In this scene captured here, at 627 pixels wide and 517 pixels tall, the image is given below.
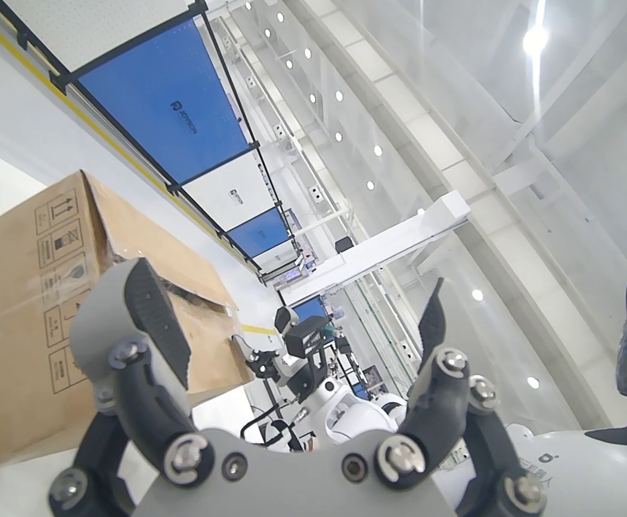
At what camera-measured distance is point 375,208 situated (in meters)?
7.026

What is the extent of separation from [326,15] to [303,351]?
7337mm

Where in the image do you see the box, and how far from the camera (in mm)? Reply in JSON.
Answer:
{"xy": [21, 334], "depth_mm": 212}

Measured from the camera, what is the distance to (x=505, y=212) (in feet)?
16.306

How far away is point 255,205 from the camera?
4.242m

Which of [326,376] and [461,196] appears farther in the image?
[461,196]

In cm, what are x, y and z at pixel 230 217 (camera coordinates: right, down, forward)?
(-123.1, -62.5, 421.6)

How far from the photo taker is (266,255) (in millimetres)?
5796

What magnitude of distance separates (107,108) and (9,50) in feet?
2.278

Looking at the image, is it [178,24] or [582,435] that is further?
[178,24]

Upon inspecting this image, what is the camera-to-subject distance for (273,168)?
6.843 meters

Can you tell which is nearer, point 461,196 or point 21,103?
point 21,103

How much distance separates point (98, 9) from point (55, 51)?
15.45 inches

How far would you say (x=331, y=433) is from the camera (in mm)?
387

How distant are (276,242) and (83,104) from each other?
3.922 m

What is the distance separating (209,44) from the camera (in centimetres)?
211.6

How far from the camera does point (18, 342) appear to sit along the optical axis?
0.210m

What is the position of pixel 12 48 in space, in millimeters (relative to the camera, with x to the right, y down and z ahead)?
(-1753, -1236, 1425)
